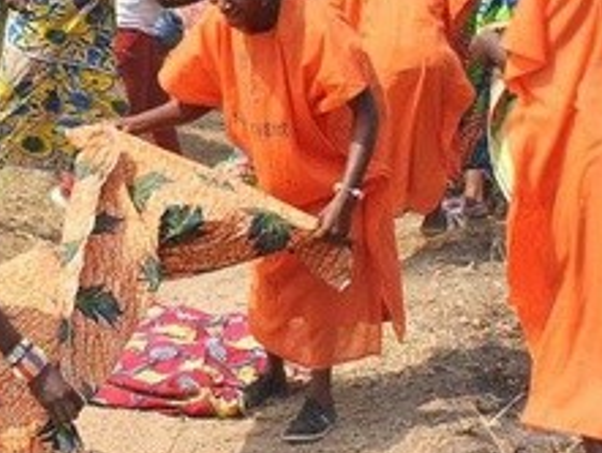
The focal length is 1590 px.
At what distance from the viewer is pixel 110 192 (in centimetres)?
454

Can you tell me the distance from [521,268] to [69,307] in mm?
1205

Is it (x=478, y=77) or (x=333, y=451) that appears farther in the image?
(x=478, y=77)

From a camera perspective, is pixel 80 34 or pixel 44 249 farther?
pixel 80 34

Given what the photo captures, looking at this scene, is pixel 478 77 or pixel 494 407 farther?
pixel 478 77

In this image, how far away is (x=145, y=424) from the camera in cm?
513

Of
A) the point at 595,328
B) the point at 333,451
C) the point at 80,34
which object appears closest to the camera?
the point at 595,328

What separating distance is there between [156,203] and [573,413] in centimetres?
127

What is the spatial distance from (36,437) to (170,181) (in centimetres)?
89

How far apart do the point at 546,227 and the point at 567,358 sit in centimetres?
35

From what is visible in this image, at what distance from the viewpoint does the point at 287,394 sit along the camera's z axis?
5360 millimetres

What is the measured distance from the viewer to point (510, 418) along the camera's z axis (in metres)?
5.06

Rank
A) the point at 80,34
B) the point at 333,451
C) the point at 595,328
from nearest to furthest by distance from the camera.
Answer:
1. the point at 595,328
2. the point at 333,451
3. the point at 80,34

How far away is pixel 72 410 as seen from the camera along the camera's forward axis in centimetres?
371

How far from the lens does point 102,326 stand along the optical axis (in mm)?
4328

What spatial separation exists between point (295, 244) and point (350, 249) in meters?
0.18

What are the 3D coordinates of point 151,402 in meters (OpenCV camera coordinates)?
(-0.49, 0.57, 5.22)

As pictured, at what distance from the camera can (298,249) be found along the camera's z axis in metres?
4.77

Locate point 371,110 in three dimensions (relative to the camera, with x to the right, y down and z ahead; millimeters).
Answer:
(204, -337, 4687)

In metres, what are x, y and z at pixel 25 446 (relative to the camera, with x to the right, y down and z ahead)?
(-0.71, 0.57, 4.10)

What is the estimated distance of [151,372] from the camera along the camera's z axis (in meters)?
5.43

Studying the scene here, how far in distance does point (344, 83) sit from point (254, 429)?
3.92ft

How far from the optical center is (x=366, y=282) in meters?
4.94
